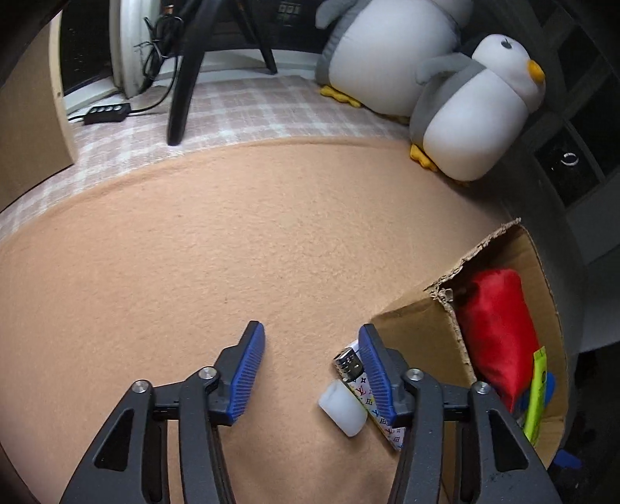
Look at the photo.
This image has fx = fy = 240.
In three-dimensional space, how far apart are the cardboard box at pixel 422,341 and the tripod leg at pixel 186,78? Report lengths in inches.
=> 9.9
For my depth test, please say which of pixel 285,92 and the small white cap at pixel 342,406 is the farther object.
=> pixel 285,92
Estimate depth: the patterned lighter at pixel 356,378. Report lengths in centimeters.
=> 12.2
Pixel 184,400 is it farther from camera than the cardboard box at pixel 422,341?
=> No
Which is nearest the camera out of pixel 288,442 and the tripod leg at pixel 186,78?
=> pixel 288,442
